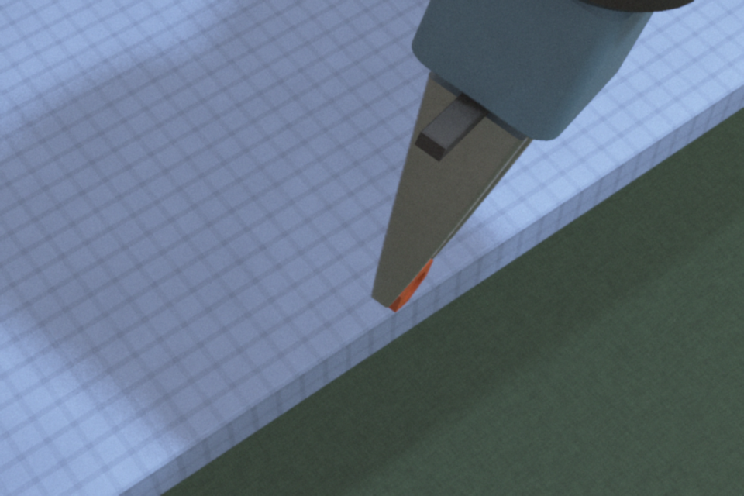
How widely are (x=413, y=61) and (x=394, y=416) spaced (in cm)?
80.9

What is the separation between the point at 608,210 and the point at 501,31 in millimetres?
1298

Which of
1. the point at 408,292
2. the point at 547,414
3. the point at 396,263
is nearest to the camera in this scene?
the point at 396,263

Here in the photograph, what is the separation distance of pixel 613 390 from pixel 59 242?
957 mm

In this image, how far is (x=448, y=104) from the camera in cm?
36.8

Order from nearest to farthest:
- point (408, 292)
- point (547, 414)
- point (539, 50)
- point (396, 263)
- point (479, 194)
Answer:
point (539, 50) < point (479, 194) < point (396, 263) < point (408, 292) < point (547, 414)

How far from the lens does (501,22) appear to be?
0.34 m

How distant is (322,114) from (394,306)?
0.25 m

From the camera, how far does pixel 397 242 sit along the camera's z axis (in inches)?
16.24

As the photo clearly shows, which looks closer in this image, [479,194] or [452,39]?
[452,39]

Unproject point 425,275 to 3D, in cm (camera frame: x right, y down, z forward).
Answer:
(1.8, 1.0, 45.2)

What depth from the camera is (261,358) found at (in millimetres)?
601

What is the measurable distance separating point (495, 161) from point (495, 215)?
0.28m

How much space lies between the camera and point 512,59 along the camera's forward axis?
339mm

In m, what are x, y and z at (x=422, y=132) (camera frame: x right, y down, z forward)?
(0.013, -0.030, 0.342)

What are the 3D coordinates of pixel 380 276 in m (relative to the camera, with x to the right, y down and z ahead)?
(0.003, 0.009, 0.427)

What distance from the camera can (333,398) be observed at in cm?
146.6

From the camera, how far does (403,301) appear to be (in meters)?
0.45

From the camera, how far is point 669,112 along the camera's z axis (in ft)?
2.24

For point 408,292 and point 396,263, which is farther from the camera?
point 408,292

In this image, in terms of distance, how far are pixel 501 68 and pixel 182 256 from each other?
0.32 meters

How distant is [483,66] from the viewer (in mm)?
346

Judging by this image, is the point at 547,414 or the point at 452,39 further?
the point at 547,414
